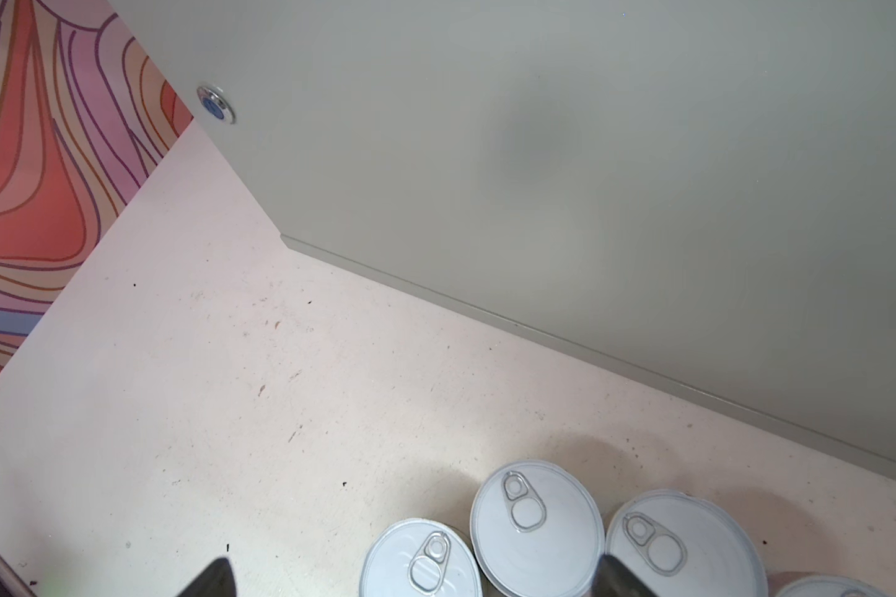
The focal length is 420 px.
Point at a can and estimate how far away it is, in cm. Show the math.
Pixel: (536, 515)
Edge pixels: (475, 548), (601, 520)
Span in the image = sqrt((601 - 475)^2 + (548 - 520)^2) = 129 px
Physical span ≈ 7.3 cm
Depth = focal length * physical span / span in the image = 420 * 7.3 / 129 = 23.8 cm
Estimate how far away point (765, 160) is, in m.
0.144
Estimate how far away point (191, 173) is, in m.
0.540
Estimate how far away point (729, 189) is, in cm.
15.9
